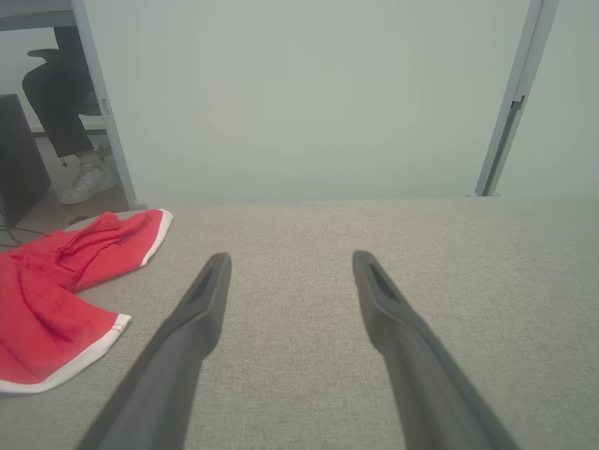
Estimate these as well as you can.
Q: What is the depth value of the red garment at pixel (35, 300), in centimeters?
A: 27.6 centimeters
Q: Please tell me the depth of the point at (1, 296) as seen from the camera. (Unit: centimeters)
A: 27.5 centimeters
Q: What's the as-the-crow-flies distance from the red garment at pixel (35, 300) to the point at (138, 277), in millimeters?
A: 97 millimeters
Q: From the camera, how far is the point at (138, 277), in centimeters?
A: 35.1 centimeters
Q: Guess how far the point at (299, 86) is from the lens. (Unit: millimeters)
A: 734 millimeters
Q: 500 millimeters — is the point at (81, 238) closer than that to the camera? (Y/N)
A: Y
